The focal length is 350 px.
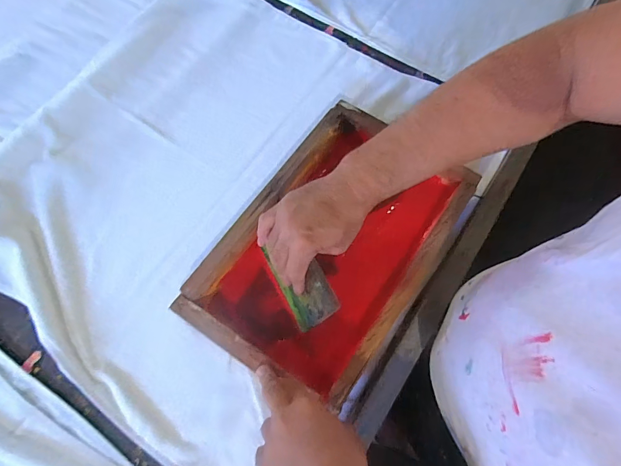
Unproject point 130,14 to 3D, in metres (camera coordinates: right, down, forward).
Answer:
(-0.364, -0.442, 0.745)

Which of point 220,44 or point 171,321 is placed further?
point 220,44

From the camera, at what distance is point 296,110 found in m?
0.64

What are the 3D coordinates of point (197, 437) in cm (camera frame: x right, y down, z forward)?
(-14.3, 26.0, 43.3)

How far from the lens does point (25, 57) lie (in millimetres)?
704

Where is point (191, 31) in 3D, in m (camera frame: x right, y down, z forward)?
(-0.233, -0.393, 0.713)

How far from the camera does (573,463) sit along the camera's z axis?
210 millimetres

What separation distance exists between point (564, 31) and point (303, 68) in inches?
18.09

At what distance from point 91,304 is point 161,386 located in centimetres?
16.1

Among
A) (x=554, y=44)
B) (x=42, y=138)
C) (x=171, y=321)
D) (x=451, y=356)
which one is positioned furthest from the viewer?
(x=42, y=138)

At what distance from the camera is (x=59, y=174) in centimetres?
57.6

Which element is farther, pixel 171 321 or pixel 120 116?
pixel 120 116

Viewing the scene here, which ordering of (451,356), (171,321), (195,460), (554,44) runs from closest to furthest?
(554,44)
(451,356)
(195,460)
(171,321)

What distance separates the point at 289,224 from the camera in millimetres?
394

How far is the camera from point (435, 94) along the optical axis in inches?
13.86

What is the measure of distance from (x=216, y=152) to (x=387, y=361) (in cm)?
43.4

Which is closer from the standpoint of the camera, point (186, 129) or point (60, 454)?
point (60, 454)

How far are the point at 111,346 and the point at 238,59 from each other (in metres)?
0.54

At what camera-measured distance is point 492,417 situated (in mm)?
291

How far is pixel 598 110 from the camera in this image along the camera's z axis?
0.938 feet

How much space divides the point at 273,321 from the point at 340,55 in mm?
511

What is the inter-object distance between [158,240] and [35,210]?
0.21 meters

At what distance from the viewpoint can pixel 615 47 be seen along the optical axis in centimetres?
26.8
